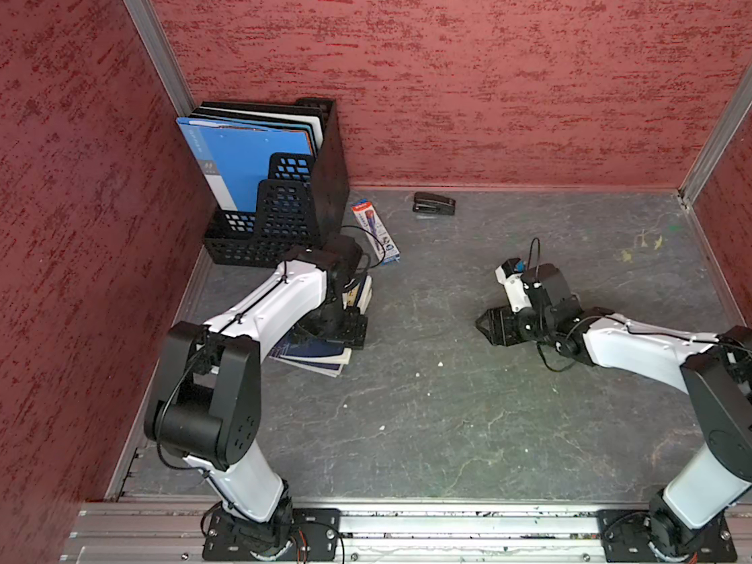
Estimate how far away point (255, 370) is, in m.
0.486
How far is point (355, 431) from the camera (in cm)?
86.0
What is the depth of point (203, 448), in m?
0.467
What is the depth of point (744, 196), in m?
1.063
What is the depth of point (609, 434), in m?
0.864
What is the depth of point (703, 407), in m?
0.491
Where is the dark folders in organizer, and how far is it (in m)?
(245, 113), 0.926 m
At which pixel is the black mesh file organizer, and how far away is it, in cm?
(305, 197), 88.2 cm
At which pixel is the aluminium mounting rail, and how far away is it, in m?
(419, 538), 0.768 m
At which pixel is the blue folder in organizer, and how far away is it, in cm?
(234, 158), 94.0 cm
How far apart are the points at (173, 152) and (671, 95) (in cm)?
107.1
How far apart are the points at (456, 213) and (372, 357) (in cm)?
41.9
